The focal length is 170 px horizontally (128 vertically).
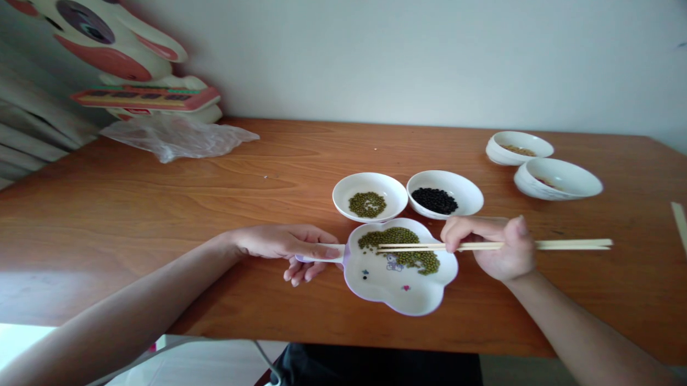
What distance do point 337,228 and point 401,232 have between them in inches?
4.06

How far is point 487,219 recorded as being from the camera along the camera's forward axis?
0.536 feet

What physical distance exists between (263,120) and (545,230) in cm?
74.8

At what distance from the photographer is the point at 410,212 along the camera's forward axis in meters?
0.30

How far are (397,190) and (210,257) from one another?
275mm

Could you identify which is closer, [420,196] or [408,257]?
[408,257]

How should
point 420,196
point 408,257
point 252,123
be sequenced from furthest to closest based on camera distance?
point 252,123 > point 420,196 > point 408,257

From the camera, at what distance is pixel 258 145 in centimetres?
44.5

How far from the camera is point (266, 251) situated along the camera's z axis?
202mm

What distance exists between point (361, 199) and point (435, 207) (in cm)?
13.2

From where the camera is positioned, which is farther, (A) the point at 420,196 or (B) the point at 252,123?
(B) the point at 252,123

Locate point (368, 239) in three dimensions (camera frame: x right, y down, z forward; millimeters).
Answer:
(40, 96, 264)

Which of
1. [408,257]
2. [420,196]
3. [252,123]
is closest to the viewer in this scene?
[408,257]

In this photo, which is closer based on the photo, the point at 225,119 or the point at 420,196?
the point at 420,196

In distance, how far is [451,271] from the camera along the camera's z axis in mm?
208

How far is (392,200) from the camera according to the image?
28.9cm

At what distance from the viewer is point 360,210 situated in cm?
29.6

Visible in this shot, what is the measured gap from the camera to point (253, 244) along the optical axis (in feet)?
0.67

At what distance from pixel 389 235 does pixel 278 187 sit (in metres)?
0.24

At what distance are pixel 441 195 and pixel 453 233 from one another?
6.15 inches

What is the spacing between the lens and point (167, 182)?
0.38 metres

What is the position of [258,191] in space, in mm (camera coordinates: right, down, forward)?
(-163, -4, 347)

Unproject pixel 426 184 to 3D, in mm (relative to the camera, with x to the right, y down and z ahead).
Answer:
(162, -22, 317)
